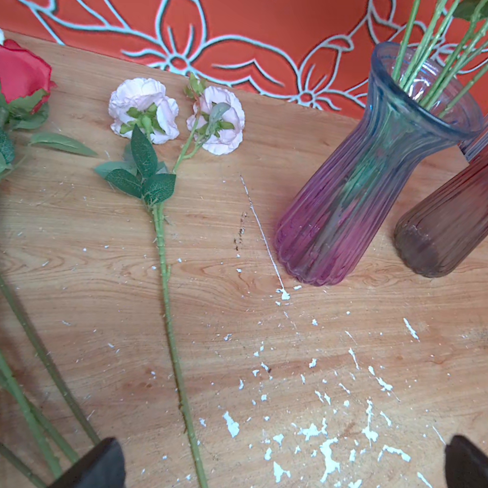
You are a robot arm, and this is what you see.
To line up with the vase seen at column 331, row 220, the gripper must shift right.
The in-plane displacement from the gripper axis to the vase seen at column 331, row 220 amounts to 5.2 centimetres to the right and 2.2 centimetres down.
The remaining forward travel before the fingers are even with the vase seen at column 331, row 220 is 25.3 centimetres.
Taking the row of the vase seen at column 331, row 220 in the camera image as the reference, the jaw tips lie below it.
